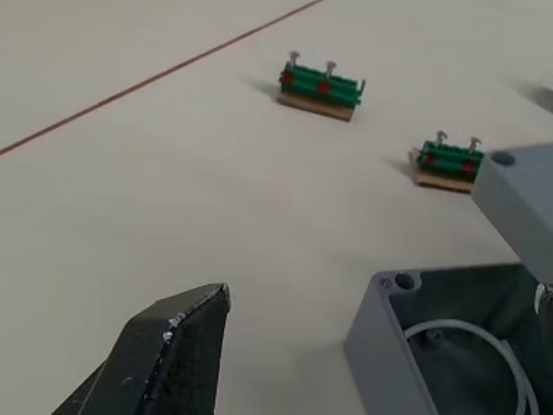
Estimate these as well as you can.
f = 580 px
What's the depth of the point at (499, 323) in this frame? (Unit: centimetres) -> 21.3 cm.
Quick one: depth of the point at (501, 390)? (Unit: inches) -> 7.9 in.
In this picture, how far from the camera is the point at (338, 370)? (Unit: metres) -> 0.212 m.
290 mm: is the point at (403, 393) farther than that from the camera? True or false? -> False.
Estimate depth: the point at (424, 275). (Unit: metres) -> 0.193 m.
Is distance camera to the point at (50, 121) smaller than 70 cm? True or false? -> True.
